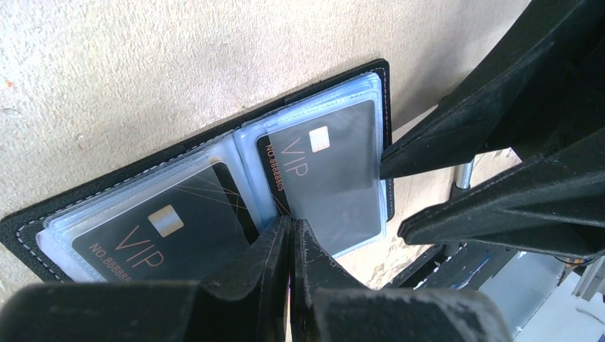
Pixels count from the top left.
How far left or right of the fingertips is the black credit card located at (170, 240)?
(A) 4cm left (B) 4cm right
-> A
Is the black card holder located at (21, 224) within a radius of 4cm around the gripper fingertips?
(A) No (B) Yes
-> A
